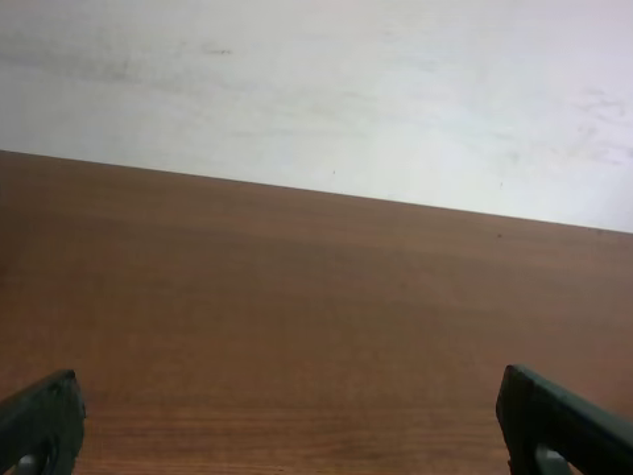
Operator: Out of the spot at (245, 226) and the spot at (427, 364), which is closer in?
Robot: The spot at (427, 364).
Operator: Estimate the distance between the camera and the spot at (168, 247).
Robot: 44.0 cm.
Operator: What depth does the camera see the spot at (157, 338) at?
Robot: 32.9 cm.
